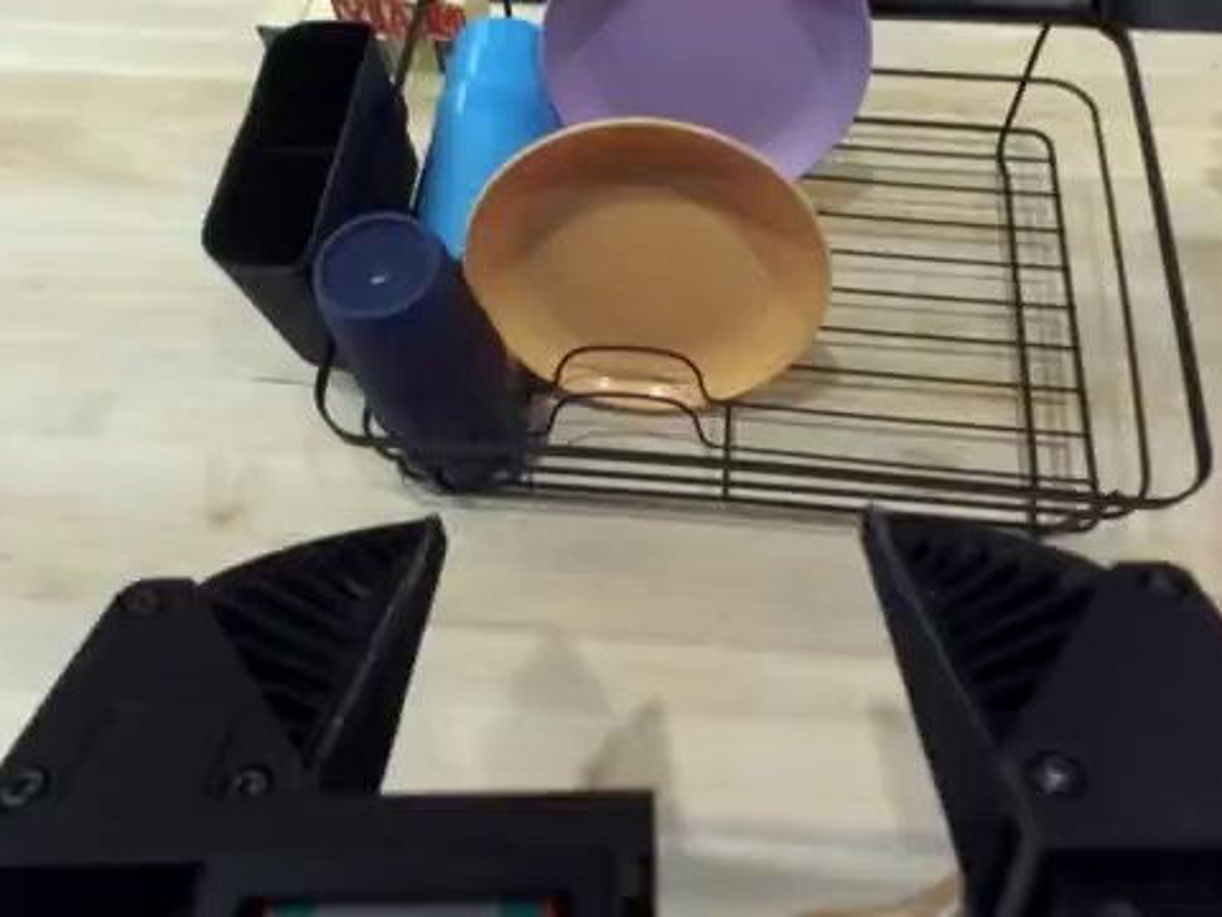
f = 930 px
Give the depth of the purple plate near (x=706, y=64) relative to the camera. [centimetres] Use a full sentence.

Measured from the camera, the purple plate near (x=706, y=64) is 51.6 centimetres away.

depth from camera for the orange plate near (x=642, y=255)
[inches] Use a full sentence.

The distance from the camera to the orange plate near (x=642, y=255) is 17.9 inches.

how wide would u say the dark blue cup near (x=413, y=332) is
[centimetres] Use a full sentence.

To grasp the dark blue cup near (x=413, y=332), the gripper must open about 6.1 centimetres.

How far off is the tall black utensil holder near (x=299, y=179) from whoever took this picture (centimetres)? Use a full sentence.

Relative to the camera, the tall black utensil holder near (x=299, y=179) sits at a depth of 46.6 centimetres.

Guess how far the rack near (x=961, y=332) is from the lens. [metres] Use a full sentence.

In camera coordinates, the rack near (x=961, y=332) has a depth of 0.542 metres.

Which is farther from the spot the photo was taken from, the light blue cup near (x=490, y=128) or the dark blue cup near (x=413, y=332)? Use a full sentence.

Ranking the light blue cup near (x=490, y=128) and the dark blue cup near (x=413, y=332) by depth, the farther comes out as the light blue cup.

